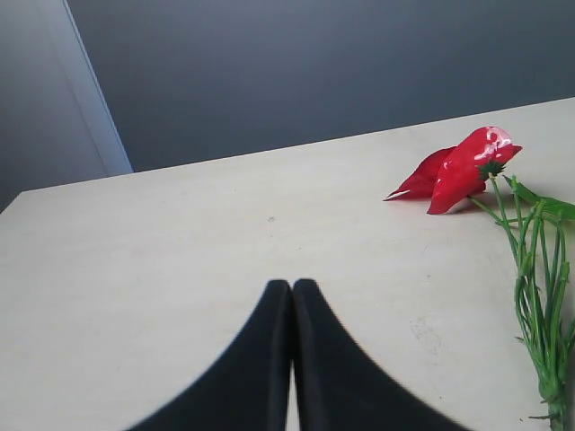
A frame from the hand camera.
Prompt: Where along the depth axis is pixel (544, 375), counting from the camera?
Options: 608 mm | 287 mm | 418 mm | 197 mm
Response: 287 mm

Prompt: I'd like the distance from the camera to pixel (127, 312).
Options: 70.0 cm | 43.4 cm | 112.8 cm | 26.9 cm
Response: 43.4 cm

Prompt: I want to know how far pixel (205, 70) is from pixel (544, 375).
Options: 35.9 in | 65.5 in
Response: 35.9 in

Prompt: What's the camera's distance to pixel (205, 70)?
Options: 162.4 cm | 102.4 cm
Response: 102.4 cm

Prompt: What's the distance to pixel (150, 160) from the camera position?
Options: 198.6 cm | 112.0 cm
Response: 112.0 cm

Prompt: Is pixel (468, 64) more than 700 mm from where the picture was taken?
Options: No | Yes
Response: Yes

